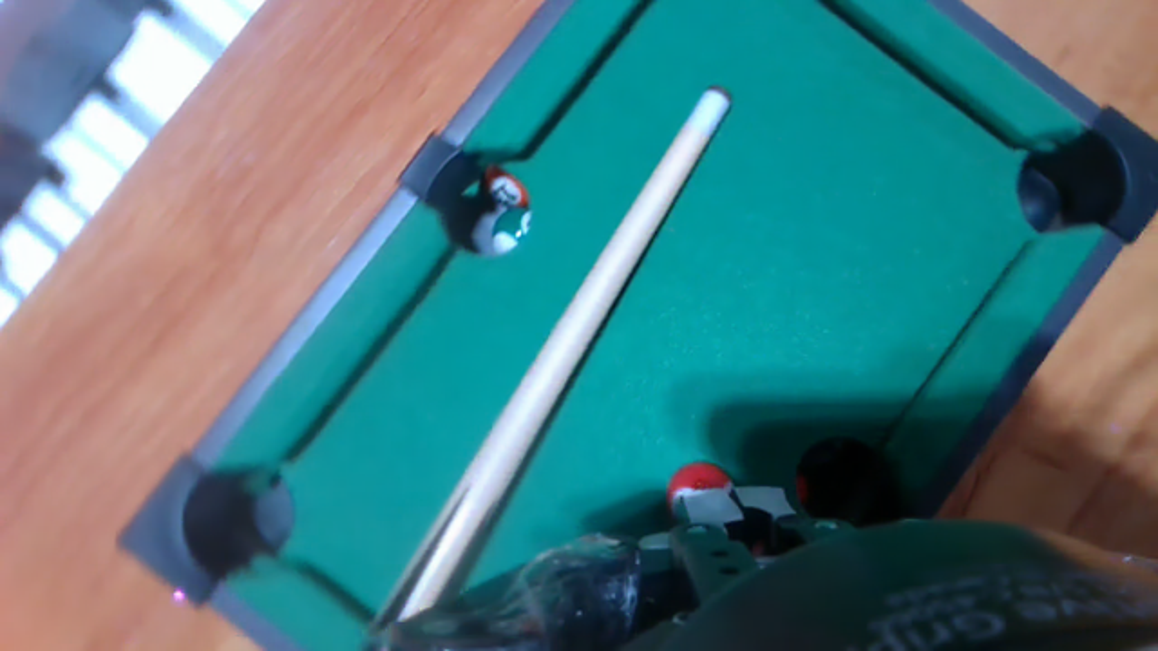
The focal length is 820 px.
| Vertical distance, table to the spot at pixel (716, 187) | 5 centimeters |
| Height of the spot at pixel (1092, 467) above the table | 0 centimeters |
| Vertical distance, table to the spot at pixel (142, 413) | 0 centimeters |
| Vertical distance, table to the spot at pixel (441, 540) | 8 centimeters |
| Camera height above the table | 37 centimeters |
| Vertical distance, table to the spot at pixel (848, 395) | 5 centimeters |
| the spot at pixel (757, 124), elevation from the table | 5 centimeters |
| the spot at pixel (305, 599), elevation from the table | 7 centimeters |
